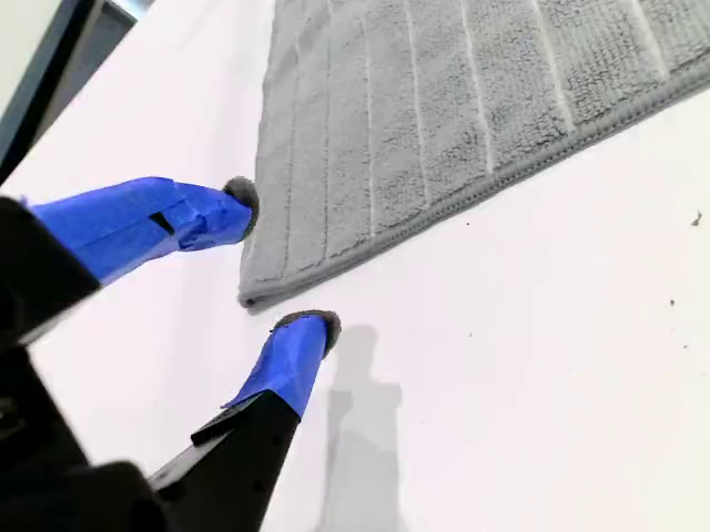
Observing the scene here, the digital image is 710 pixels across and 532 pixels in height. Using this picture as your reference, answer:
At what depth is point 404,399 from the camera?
142 millimetres

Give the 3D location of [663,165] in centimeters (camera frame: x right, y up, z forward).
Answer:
(7.0, 2.3, 11.6)

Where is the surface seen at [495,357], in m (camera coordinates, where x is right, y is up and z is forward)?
(0.035, -0.023, 0.128)

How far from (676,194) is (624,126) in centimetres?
2.4

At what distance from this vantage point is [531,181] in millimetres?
139

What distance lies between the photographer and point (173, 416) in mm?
210

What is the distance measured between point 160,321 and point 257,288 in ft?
0.250

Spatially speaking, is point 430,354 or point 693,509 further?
point 430,354

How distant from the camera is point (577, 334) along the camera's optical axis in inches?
4.58

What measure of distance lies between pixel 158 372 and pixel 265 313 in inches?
2.80

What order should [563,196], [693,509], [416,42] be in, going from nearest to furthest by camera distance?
1. [693,509]
2. [563,196]
3. [416,42]

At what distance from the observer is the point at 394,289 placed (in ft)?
0.519

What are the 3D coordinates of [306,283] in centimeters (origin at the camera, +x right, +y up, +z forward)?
(-1.9, -0.7, 18.4)

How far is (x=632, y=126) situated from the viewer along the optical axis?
125mm

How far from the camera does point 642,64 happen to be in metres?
0.126

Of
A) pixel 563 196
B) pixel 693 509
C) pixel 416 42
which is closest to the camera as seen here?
pixel 693 509

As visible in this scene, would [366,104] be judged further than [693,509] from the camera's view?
Yes

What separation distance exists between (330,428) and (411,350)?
3.7 cm

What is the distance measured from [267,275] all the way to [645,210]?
5.17 inches

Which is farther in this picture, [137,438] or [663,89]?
[137,438]

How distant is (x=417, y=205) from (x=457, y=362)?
0.172 feet

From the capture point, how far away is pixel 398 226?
16.2cm

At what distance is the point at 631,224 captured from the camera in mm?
117
